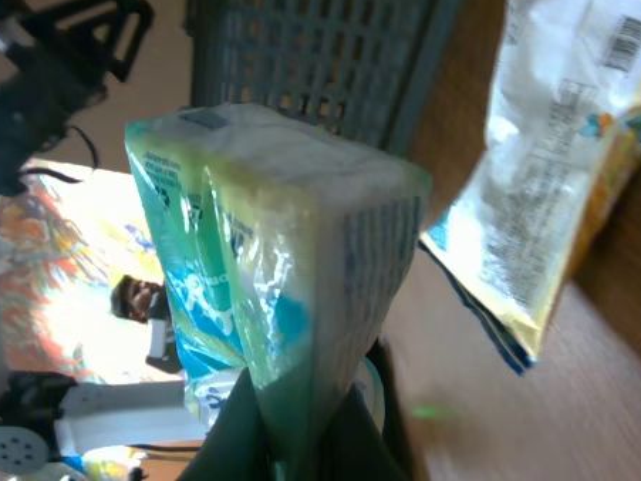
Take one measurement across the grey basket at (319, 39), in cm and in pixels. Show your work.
Real span: about 27.7 cm
Edge pixels: (194, 61), (437, 61)
Apparent span = 437 - 194 = 243 px
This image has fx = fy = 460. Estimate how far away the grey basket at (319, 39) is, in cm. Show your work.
Distance = focal length * real span / apparent span = 460 * 27.7 / 243 = 52.4 cm
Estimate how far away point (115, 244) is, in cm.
288.7
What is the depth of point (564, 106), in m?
0.259
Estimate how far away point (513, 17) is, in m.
0.272
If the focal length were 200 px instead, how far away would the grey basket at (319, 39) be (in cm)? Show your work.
Distance = focal length * real span / apparent span = 200 * 27.7 / 243 = 22.8 cm
